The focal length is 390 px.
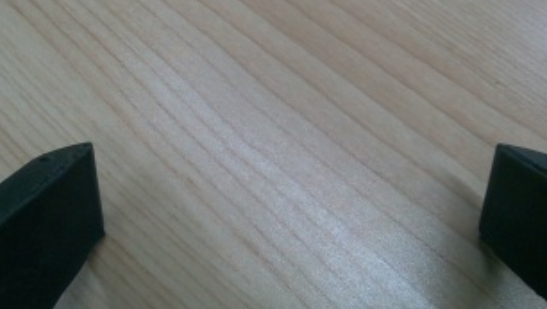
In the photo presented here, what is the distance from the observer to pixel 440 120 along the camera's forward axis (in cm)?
11.0

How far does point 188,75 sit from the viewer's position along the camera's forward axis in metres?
0.113

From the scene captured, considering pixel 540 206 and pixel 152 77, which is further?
pixel 152 77

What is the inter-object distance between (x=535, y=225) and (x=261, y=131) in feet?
0.209

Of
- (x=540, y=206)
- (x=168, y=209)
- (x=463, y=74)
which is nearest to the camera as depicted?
(x=540, y=206)

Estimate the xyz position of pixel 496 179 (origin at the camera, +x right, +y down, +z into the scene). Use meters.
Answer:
(0.046, 0.005, 0.082)

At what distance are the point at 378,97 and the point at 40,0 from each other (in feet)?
0.373

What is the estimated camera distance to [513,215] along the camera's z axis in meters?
0.078

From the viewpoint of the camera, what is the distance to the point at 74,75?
0.111 m

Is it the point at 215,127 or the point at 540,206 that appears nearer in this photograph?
the point at 540,206

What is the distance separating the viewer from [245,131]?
0.106 m

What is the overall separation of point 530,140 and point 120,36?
0.402ft

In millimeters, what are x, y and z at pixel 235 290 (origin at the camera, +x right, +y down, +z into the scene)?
(-9, 31, 89)

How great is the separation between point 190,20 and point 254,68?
0.028m

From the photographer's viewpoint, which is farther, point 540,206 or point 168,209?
point 168,209

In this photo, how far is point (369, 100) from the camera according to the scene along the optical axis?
11.2 centimetres

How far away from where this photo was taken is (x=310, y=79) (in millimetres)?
114

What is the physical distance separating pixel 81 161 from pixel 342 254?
0.061 metres

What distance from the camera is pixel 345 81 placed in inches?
4.49

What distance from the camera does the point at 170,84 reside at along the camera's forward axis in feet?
0.365

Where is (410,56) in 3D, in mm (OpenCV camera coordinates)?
(42, -30, 119)

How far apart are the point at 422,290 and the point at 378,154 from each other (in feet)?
0.113

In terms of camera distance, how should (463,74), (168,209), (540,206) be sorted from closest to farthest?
(540,206) → (168,209) → (463,74)
